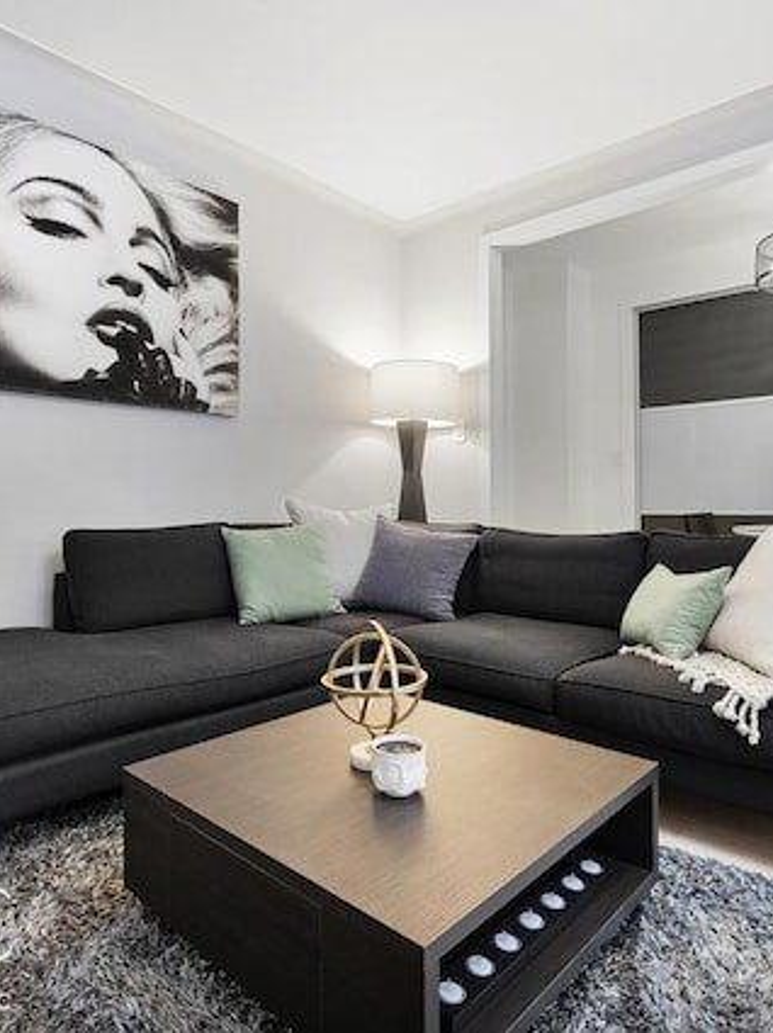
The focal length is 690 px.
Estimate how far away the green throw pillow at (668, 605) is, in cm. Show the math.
Edges: (703, 570), (675, 660)
True size: about 28.7 cm
Apparent size = sqrt((703 - 675)^2 + (660 - 570)^2) = 94 px
Depth = focal length * true size / apparent size = 690 * 28.7 / 94 = 210.7 cm
